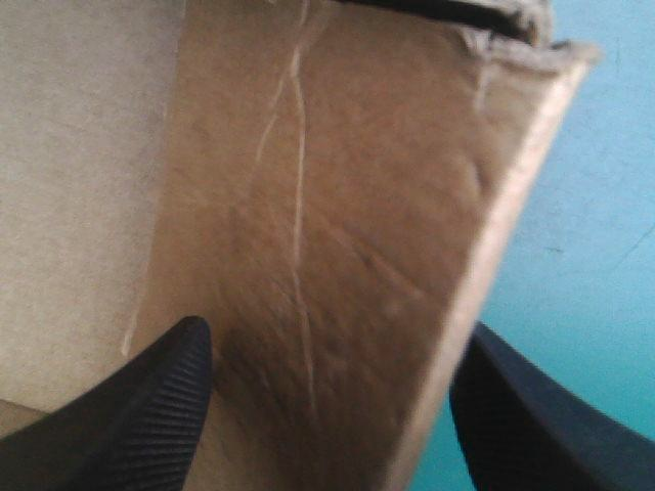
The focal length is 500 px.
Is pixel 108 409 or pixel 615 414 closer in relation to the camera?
pixel 108 409

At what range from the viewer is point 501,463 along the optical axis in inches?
3.63

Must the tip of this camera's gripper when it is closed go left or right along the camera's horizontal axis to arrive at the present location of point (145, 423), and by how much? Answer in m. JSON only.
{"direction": "left", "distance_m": 0.031}

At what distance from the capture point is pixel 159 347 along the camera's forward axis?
100 mm

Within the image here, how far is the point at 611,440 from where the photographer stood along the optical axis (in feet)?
0.239

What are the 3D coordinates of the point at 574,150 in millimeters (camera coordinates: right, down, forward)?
(84, -24, 173)

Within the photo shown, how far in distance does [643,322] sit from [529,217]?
0.060m

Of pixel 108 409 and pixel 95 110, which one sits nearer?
pixel 108 409

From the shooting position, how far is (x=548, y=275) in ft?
0.607

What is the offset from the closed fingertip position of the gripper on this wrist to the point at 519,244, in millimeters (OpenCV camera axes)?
(68, -24, 60)

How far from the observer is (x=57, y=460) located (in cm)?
6.4

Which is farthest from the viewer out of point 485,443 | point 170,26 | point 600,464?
point 170,26

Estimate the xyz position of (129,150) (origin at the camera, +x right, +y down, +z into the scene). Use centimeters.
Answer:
(-6.7, -2.4, 17.4)

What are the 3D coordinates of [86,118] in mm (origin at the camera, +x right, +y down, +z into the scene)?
(-81, -35, 171)

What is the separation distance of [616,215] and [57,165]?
195mm

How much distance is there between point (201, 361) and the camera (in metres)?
0.111

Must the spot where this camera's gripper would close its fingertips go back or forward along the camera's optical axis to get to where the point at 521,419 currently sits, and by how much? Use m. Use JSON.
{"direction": "back", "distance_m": 0.038}

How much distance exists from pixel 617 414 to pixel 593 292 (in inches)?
2.12

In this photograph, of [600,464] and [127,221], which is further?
[127,221]

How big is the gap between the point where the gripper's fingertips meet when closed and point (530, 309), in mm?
100

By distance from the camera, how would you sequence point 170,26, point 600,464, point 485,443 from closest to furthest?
point 600,464 < point 485,443 < point 170,26

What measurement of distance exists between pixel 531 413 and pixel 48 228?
16.9 centimetres

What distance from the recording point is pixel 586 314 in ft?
0.618

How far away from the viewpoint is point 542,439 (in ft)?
0.250

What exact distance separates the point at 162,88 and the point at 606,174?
0.153 meters

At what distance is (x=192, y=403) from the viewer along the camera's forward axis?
0.107m
